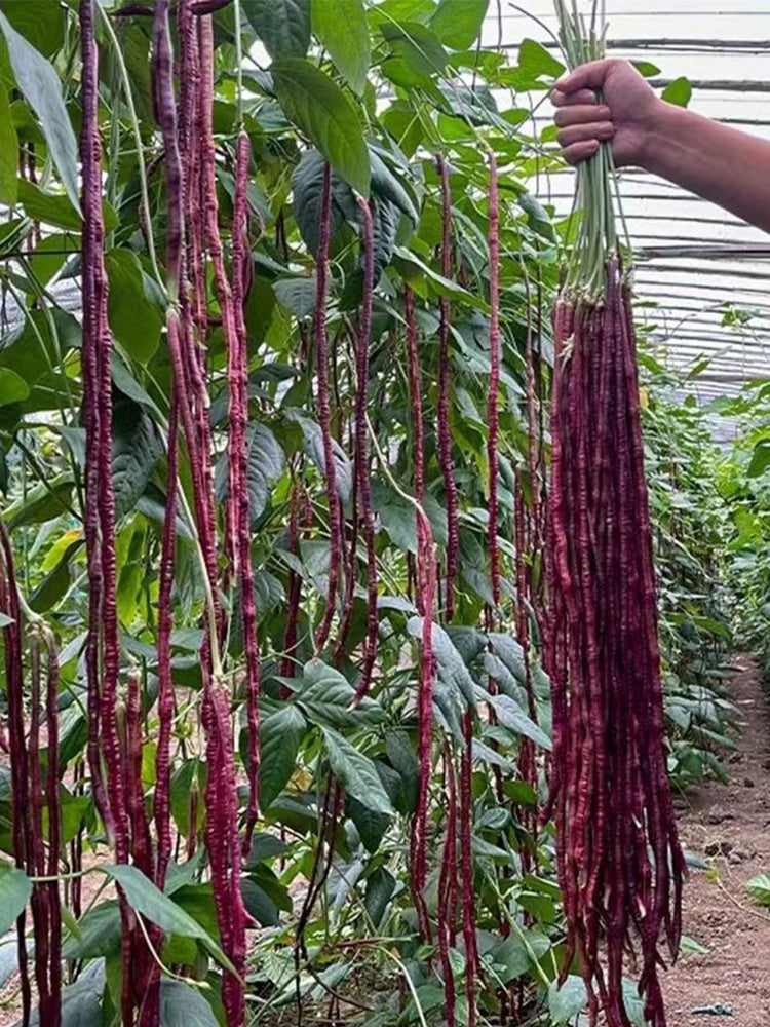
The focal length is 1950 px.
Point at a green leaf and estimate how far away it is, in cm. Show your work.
Location: (323, 117)
Edge pixels: (283, 59), (368, 195)
Size in pixels = √((368 − 283)² + (195 − 59)²) = 160 px
Actual size ≈ 15.0 cm
Depth = focal length × actual size ÷ size in pixels = 1950 × 15.0 ÷ 160 = 182.8 cm
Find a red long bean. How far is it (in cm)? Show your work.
Location: (325, 406)
Edge pixels: (321, 648), (325, 167)
Size in pixels = √((325 − 321)² + (648 − 167)²) = 481 px
Actual size ≈ 44.8 cm
Depth = focal length × actual size ÷ size in pixels = 1950 × 44.8 ÷ 481 = 181.6 cm
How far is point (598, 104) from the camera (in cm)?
197.1
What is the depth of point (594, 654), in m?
1.859
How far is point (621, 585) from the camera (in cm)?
186.7
